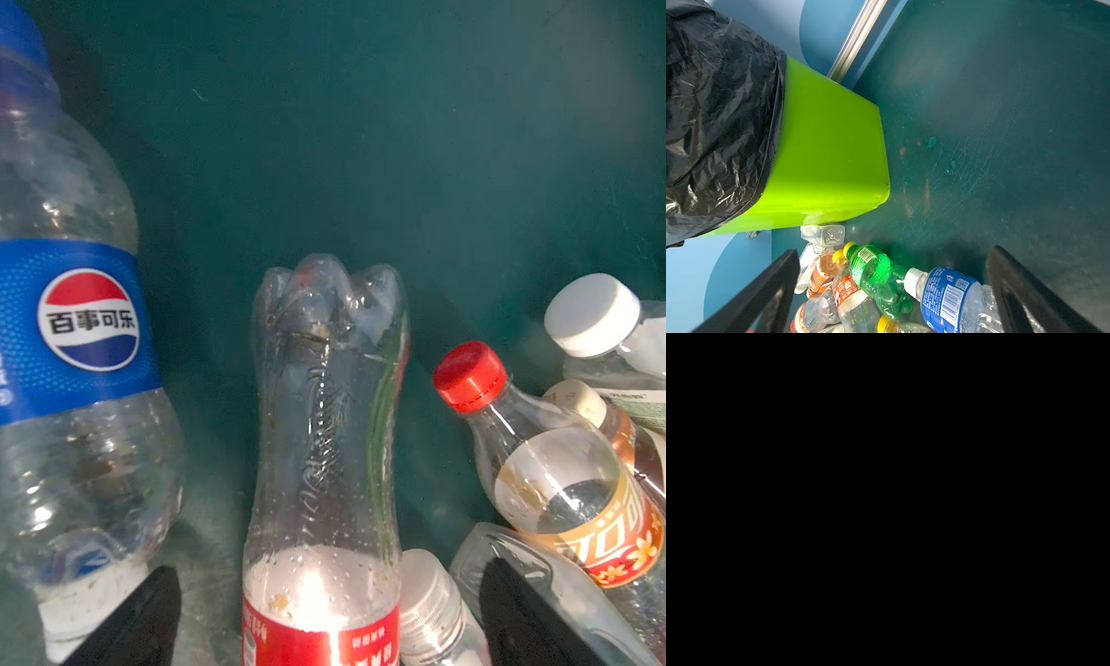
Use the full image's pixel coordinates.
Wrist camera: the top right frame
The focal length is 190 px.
The span of the green bottle seen at (876, 275) from edge to edge is 0.06 meters.
The distance between the lens and the green bottle seen at (876, 275) is 0.29 meters.
Lengthwise, the green bottle seen at (876, 275) comes in at around 0.15 meters.
